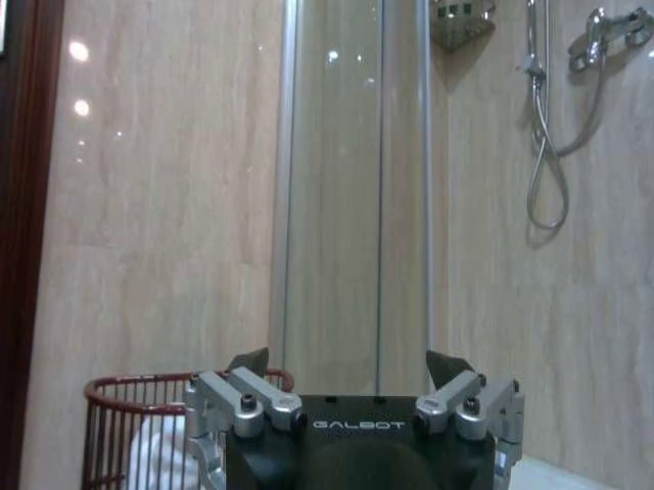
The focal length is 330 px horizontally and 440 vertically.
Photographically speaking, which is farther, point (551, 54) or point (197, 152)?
point (551, 54)

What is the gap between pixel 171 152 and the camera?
0.773 meters

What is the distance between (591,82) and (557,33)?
19.4 centimetres

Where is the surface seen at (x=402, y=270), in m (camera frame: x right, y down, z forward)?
(0.128, 0.025, 0.619)

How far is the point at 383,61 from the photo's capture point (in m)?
0.679

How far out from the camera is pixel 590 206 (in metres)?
1.074

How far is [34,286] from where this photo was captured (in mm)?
604

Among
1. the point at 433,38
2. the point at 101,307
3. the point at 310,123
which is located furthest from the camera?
the point at 433,38

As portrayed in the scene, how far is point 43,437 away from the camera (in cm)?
61.7

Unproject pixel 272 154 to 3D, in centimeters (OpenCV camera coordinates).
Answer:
(-17.1, -20.6, 93.4)

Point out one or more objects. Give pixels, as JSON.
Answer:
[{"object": "hamper", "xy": [124, 423]}]

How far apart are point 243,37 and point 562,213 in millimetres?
1106

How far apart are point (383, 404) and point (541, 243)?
125.1 cm

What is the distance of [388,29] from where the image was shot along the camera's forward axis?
2.220 ft

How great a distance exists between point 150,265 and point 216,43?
0.455 m

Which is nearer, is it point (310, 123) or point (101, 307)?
point (101, 307)

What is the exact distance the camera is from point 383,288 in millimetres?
635

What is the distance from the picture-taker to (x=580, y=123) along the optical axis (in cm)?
111.6
